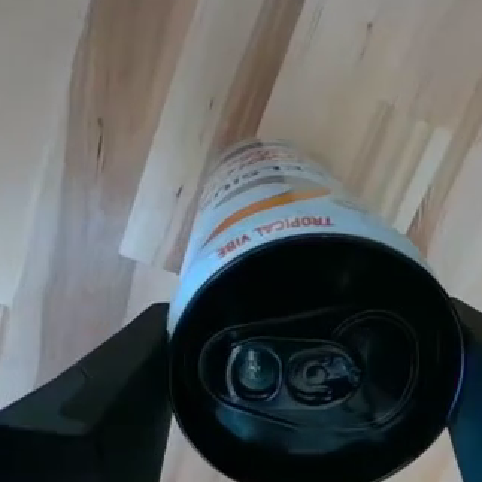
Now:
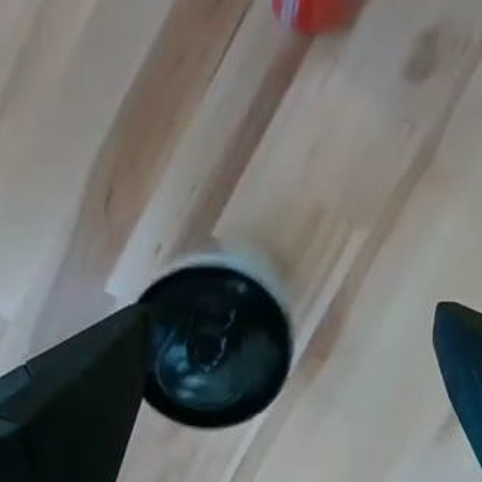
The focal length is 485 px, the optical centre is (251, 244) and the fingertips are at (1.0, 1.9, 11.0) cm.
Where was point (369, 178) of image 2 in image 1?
[450, 54]
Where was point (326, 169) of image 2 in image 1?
[391, 49]
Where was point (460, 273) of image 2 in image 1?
out of view
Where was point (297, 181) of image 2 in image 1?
[353, 73]
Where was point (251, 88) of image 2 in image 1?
out of view
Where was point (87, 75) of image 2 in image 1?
out of view
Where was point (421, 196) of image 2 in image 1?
out of view
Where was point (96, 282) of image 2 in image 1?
[107, 245]
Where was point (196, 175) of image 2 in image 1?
[213, 81]
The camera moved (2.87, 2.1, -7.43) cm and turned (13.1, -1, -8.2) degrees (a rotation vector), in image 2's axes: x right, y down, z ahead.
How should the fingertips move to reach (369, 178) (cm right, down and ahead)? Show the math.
In image 1: (450, 54)
Lens distortion: small
Corrected for the turn = (450, 54) rotated by (-13.1, 1, 8.2) degrees = (465, 201)
Parallax in x = 465 - 369 = 96 px
Pixels from centre = 465 - 251 = 214 px
Depth = (focal length * move right - pixels from centre * move ahead) / parallax = (485 * 2.87 - 214 * (-7.43)) / 96 = (1391.95 - (-1590.02)) / 96 = 2981.97 / 96 = 31.1 cm
Right of the camera = (x - centre x) * depth / focal length = (369 - 251) * 31.1 / 485 = 7.6 cm
Down from the camera = (y - centre y) * depth / focal length = (178 - 244) * 31.1 / 485 = -4.2 cm
Offset = (right, down, depth) - fingertips = (7.6, -4.2, 31.1) - (1.0, 1.9, 11.0) = (6.6, -6.1, 20.1) cm
Would closing now pinch that exact spot? no
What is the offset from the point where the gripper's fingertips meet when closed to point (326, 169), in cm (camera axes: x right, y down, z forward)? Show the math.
In image 1: (391, 49)
Lens distortion: small
Corrected for the turn = (391, 49) rotated by (-13.1, 1, 8.2) degrees = (409, 189)
Parallax in x = 409 - 326 = 83 px
Pixels from centre = 409 - 251 = 158 px
Depth = (focal length * move right - pixels from centre * move ahead) / parallax = (485 * 2.87 - 158 * (-7.43)) / 83 = (1391.95 - (-1173.94)) / 83 = 2565.89 / 83 = 30.9 cm
Right of the camera = (x - centre x) * depth / focal length = (326 - 251) * 30.9 / 485 = 4.8 cm
Down from the camera = (y - centre y) * depth / focal length = (169 - 244) * 30.9 / 485 = -4.8 cm
Offset = (right, down, depth) - fingertips = (4.8, -4.8, 30.9) - (1.0, 1.9, 11.0) = (3.8, -6.7, 19.9) cm
Would closing now pinch that exact spot? no
